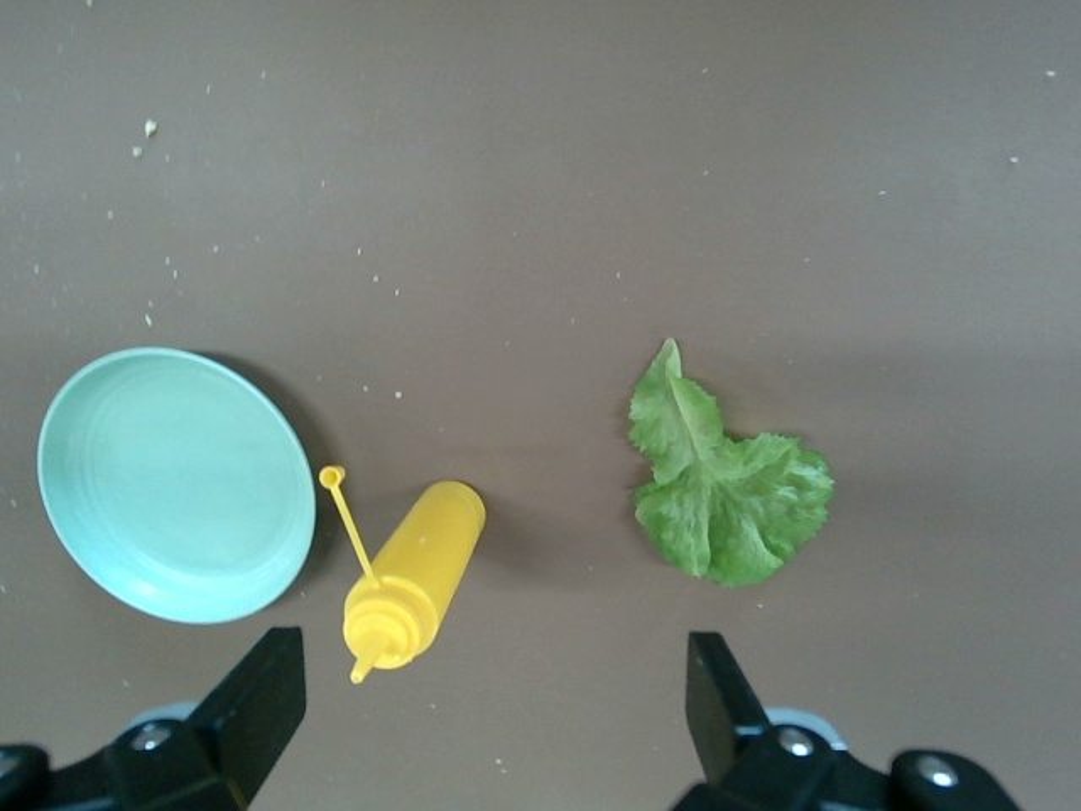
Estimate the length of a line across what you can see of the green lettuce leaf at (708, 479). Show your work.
Real size ≈ 14.0 cm
Edge pixels: (632, 420), (796, 548)
Size in the image = √((796 − 632)² + (548 − 420)²) = 208 px
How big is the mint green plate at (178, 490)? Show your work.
Real size ≈ 19.6 cm
Edge pixels: (44, 419), (307, 550)
Size in the image = √((307 − 44)² + (550 − 419)²) = 294 px
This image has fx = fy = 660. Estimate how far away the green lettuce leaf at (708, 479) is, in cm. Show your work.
Depth = focal length × real size / size in the image = 660 × 14.0 / 208 = 44.4 cm
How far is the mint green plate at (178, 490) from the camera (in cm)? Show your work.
Depth = focal length × real size / size in the image = 660 × 19.6 / 294 = 44.0 cm
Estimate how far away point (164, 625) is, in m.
0.500
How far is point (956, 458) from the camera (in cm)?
41.4
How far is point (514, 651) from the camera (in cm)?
47.7
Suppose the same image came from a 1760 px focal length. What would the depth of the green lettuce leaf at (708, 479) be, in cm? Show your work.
Depth = focal length × real size / size in the image = 1760 × 14.0 / 208 = 118.5 cm
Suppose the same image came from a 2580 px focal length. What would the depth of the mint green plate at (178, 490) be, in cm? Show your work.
Depth = focal length × real size / size in the image = 2580 × 19.6 / 294 = 172.0 cm
